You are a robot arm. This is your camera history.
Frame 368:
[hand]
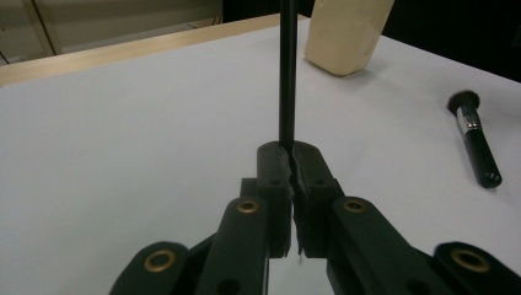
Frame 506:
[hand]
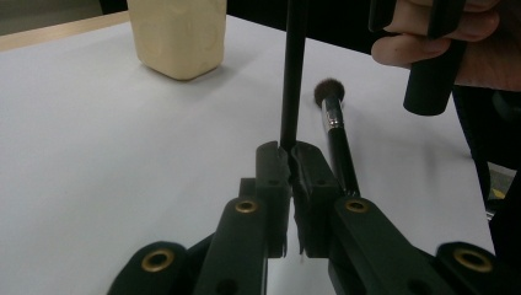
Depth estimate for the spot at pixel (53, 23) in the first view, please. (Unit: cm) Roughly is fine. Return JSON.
{"result_cm": 114}
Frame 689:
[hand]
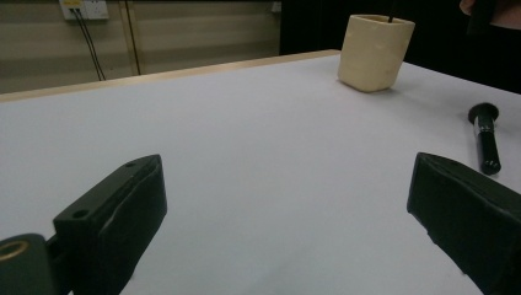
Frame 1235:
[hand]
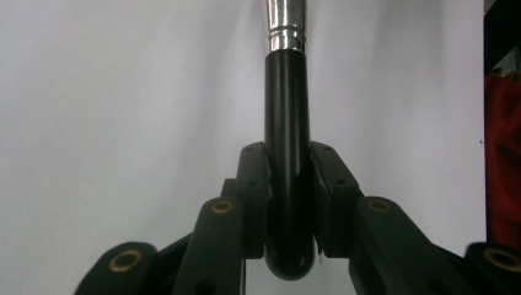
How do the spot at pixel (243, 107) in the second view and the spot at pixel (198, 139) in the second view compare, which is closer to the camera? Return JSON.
{"result": "spot at pixel (198, 139) in the second view"}
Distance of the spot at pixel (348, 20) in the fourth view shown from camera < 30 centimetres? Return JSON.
{"result": true}
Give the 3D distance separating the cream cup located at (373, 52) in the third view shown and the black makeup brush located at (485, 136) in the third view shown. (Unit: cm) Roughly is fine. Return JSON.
{"result_cm": 19}
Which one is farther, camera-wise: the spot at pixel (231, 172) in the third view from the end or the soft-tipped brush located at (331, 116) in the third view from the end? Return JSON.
{"result": "soft-tipped brush located at (331, 116) in the third view from the end"}
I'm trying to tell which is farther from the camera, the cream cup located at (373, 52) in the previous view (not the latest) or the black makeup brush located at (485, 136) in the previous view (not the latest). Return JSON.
{"result": "cream cup"}
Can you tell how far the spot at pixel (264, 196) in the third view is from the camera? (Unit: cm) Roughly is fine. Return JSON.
{"result_cm": 23}
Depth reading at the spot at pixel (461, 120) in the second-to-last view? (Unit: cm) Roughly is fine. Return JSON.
{"result_cm": 38}
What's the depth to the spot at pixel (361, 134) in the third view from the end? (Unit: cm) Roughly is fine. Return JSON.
{"result_cm": 27}
